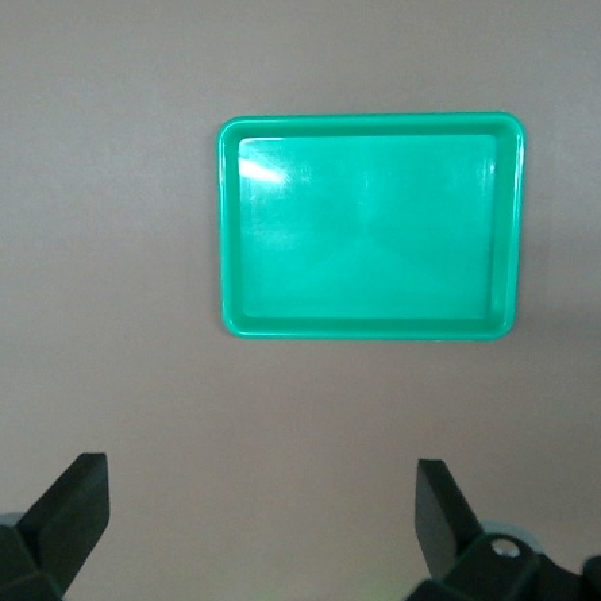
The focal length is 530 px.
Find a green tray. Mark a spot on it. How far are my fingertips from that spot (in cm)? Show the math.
Where the fingertips would meet: at (263, 490), depth ~ 16.4 cm
Green tray: at (370, 226), depth ~ 61.3 cm
Forward = object depth - fingertip depth = 61.3 - 16.4 = 44.9 cm
Right of the fingertips ~ 9.8 cm
Down from the fingertips ~ -13.9 cm
Total distance = sqrt(forward**2 + right**2 + down**2) = sqrt(44.9**2 + 9.8**2 + (-13.9)**2) = 48.0 cm
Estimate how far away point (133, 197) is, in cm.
62.5
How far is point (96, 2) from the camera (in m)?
0.588
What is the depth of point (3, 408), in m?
0.685
